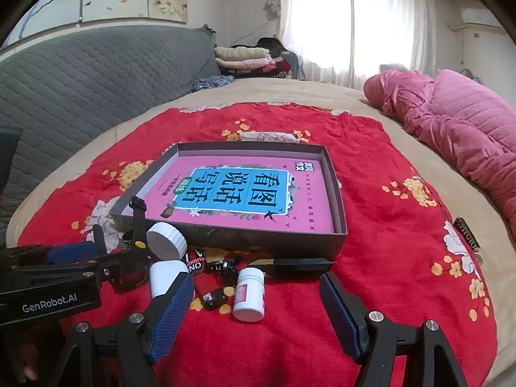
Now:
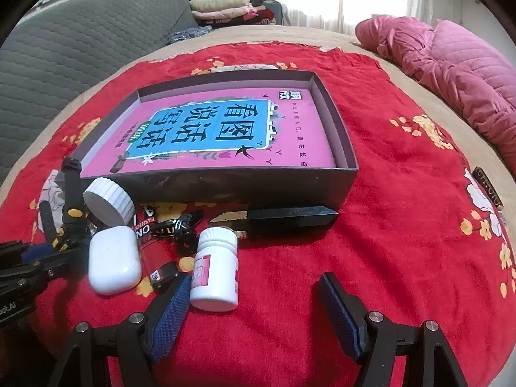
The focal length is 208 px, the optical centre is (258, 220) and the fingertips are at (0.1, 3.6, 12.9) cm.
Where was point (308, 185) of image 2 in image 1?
[314, 243]
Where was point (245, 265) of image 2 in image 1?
[270, 293]
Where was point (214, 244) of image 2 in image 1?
[249, 278]
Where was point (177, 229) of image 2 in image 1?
[224, 267]
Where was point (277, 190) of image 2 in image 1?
[293, 246]
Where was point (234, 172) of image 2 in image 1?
[263, 232]
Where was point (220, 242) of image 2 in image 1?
[253, 277]
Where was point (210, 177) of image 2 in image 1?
[245, 233]
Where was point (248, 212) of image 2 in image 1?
[274, 260]
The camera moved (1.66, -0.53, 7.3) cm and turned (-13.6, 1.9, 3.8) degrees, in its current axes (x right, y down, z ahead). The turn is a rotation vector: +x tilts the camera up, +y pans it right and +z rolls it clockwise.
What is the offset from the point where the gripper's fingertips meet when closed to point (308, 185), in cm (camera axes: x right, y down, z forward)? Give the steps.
Same point in image 1: (314, 243)
Lens distortion: small
Without the rotation = (314, 243) rotated by (13.6, -1.9, -3.8) degrees = (307, 190)
Disparity in y = 190 - 185 = 5 px, too small to triangulate
Estimated depth: about 13.5 cm
Right of the camera: about 3.4 cm
Down from the camera: about -2.3 cm
From the fingertips = (right, down, depth) - fingertips = (3.4, -2.3, 13.5) - (0.1, 3.6, 12.9) = (3.3, -5.9, 0.6) cm
Would closing now pinch that exact spot? no
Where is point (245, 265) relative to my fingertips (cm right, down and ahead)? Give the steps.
Same point in image 1: (270, 293)
Lens distortion: too large to triangulate
Estimated depth: about 13.1 cm
Right of the camera = (x - centre x) * depth / focal length = (245 - 258) * 13.1 / 208 = -0.8 cm
Down from the camera = (y - centre y) * depth / focal length = (265 - 220) * 13.1 / 208 = 2.8 cm
From the fingertips = (right, down, depth) - fingertips = (-0.8, 2.8, 13.1) - (0.1, 3.6, 12.9) = (-0.9, -0.8, 0.2) cm
Would closing now pinch that exact spot? yes
